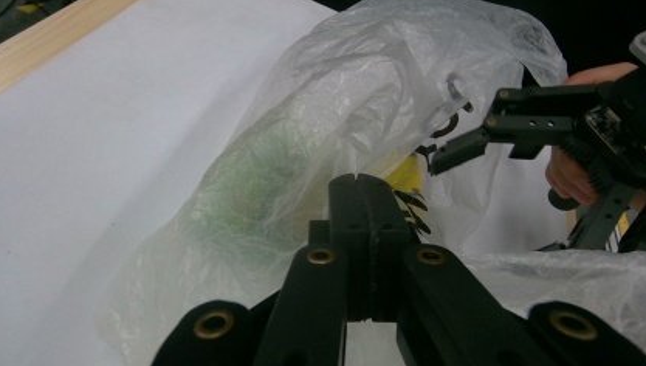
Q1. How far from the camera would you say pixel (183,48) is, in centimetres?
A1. I'd estimate 33.2 cm.

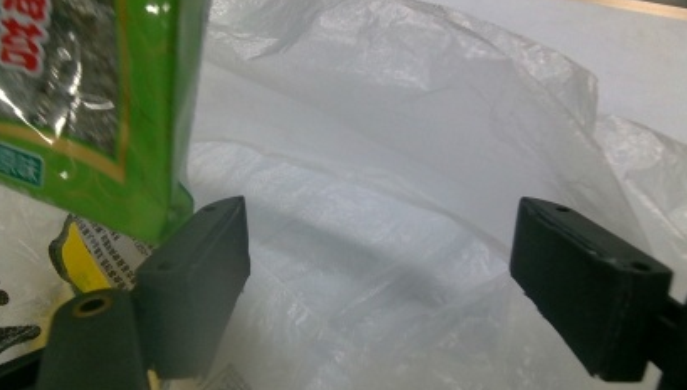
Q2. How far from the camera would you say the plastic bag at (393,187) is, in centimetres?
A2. I'd estimate 18.9 cm.

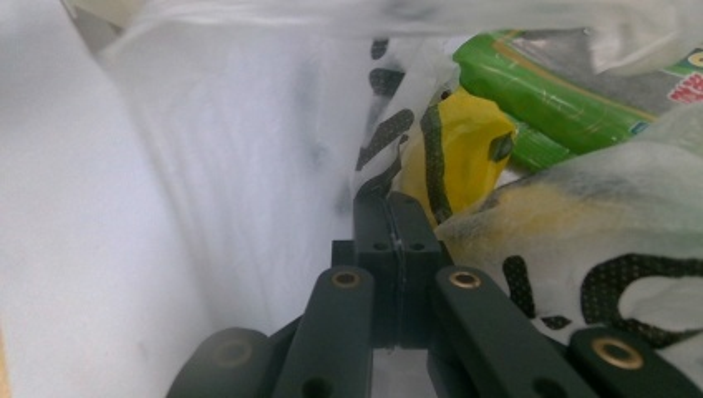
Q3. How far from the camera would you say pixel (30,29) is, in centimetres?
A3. I'd estimate 23.4 cm.

